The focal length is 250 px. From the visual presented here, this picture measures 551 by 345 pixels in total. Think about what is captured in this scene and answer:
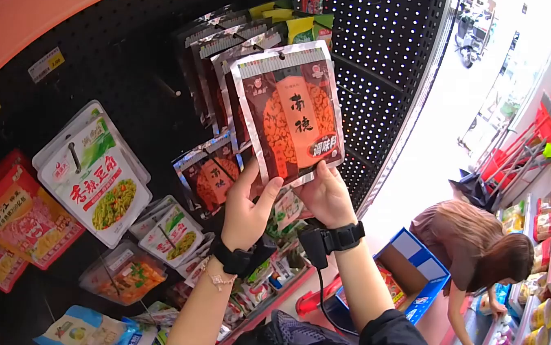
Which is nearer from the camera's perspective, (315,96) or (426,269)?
(315,96)

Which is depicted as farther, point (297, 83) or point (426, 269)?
point (426, 269)

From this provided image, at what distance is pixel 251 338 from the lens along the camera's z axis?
0.39 metres

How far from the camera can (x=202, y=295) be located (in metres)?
0.28

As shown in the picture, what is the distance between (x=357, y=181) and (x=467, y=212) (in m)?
0.58

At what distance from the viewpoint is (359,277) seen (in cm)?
33.2

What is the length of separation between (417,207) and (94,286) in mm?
1949

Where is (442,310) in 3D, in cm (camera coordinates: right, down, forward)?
(96.9, 74.6, 102.6)

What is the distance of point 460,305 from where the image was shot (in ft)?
2.55

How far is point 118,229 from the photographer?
279 mm

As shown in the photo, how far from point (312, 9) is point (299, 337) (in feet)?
2.08

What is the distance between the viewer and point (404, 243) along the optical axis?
44.07 inches

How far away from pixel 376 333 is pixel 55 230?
0.48 m

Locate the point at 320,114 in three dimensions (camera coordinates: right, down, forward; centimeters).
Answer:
(5.8, -7.4, 30.8)

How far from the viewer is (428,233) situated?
1.07 m

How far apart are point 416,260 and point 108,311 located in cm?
118.7

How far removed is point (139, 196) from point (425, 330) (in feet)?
5.60

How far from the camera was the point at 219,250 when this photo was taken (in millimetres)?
286

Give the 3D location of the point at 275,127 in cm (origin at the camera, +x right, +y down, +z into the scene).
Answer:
(0.0, -5.2, 28.7)

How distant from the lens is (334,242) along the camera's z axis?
1.199ft
